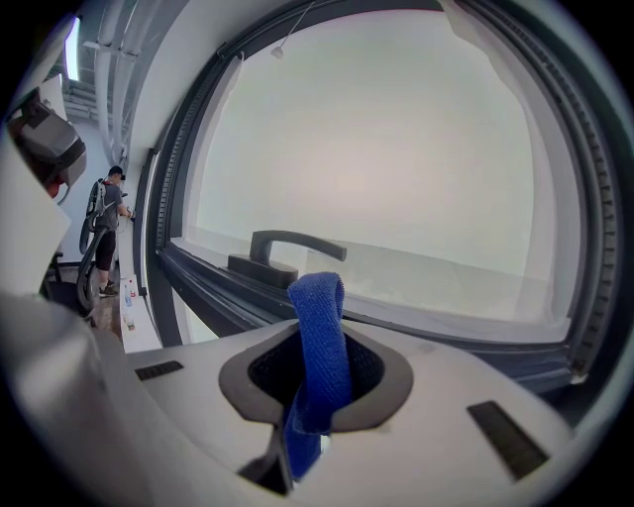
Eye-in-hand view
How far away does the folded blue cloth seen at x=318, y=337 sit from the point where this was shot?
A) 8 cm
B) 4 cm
A

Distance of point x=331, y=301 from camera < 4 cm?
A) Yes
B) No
B

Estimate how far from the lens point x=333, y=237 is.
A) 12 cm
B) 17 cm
B

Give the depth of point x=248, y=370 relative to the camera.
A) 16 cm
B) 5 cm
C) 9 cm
B

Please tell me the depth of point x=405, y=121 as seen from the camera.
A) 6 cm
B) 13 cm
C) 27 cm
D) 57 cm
B

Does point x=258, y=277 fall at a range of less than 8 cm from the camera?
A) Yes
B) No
B

